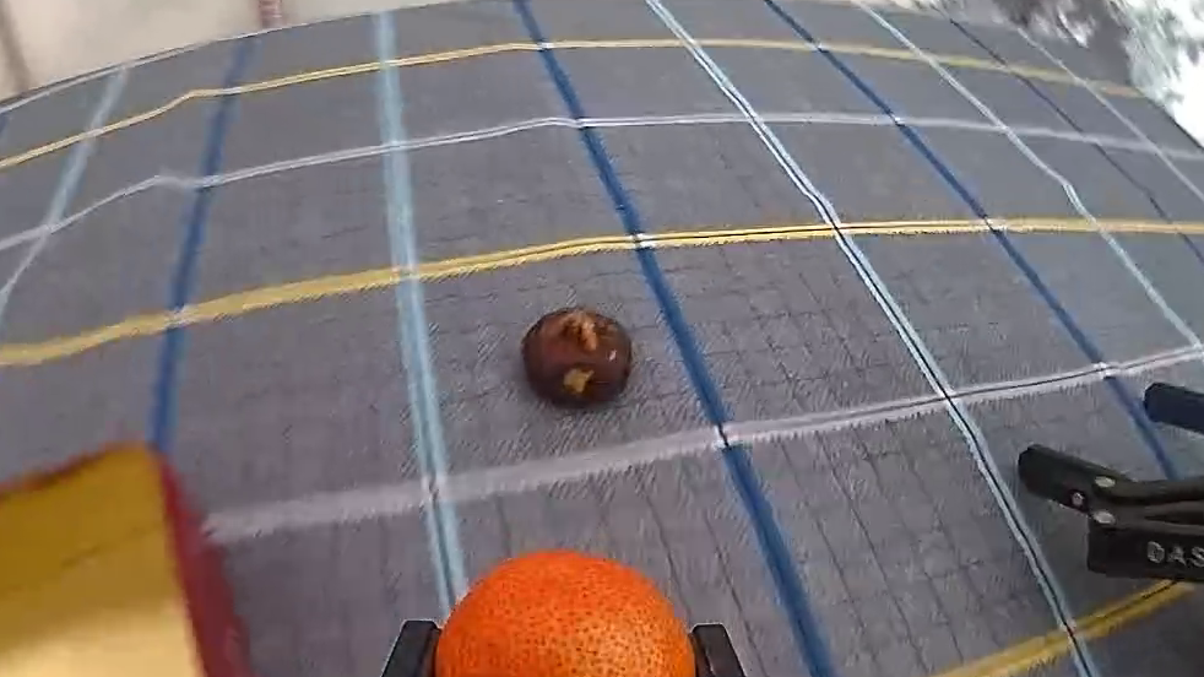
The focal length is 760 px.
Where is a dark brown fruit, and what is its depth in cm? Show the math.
Pixel: (573, 350)
Edge pixels: (522, 357), (632, 357)
Size in pixels = 632 − 522 = 110 px
Actual size ≈ 3.8 cm
Depth = focal length × actual size ÷ size in pixels = 760 × 3.8 ÷ 110 = 26.3 cm
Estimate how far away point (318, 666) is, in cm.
21.0
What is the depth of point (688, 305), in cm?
30.2
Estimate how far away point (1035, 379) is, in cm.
29.0
